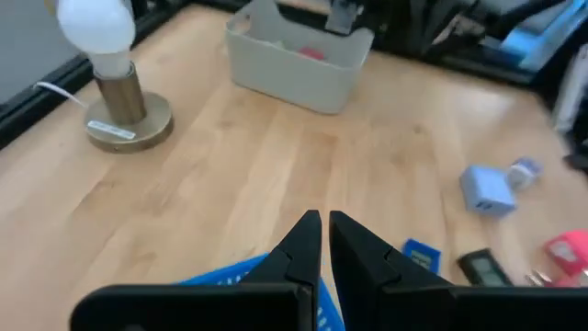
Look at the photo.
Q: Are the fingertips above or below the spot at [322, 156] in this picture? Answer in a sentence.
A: In the picture, the fingertips are below the spot at [322, 156].
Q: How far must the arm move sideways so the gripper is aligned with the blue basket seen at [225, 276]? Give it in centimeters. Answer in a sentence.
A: I'd say 6.1 centimetres to the left.
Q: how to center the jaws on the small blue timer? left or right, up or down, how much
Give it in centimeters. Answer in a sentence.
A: Move 11.8 centimetres to the right and 12.8 centimetres down.
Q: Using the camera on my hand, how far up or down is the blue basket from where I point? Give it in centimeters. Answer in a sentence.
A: I'd say 9.0 centimetres down.
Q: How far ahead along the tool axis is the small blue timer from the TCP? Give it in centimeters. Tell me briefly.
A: Looks like 15.6 centimetres.
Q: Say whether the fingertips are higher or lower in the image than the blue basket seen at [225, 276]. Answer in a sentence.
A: The fingertips are higher in the image.
